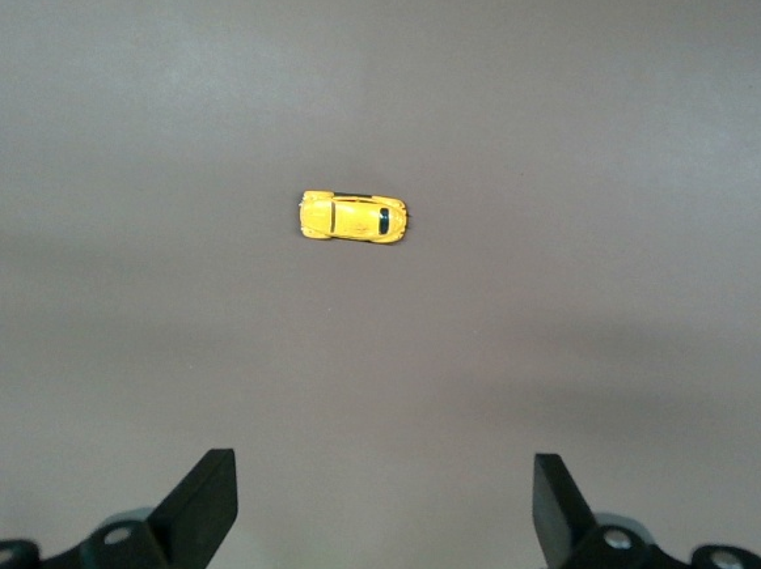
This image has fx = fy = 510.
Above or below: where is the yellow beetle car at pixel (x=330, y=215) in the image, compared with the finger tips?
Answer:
above
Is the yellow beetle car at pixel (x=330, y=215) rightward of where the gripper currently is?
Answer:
no
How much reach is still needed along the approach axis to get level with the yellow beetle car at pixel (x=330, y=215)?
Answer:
~343 mm
